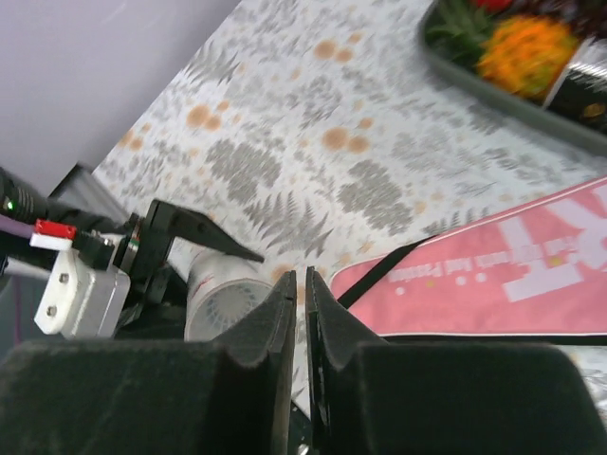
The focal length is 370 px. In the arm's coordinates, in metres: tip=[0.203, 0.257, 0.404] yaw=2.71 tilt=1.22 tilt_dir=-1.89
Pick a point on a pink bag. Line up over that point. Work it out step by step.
Pink bag: pixel (519, 272)
Where the gripper would land: (391, 334)
Error right in the image ≈ 0.163 m
Error up in the image ≈ 0.069 m
Image right, in the arm's axes = (cos(yaw), sin(yaw)) = (cos(2.71), sin(2.71)) = (-0.908, 0.418)
Image up, in the arm's axes = (-sin(yaw), cos(yaw)) = (-0.418, -0.908)
Move = error right · image right + error up · image up = 0.163 · (-0.908, 0.418) + 0.069 · (-0.418, -0.908) = (-0.177, 0.005) m
Target = tip + move = (0.203, 0.257) + (-0.177, 0.005) = (0.026, 0.262) m
Length of the move = √((-0.177)² + 0.005²) = 0.177 m
Lined up before moving (within 0.02 m)? 0.177 ≥ 0.02, so no
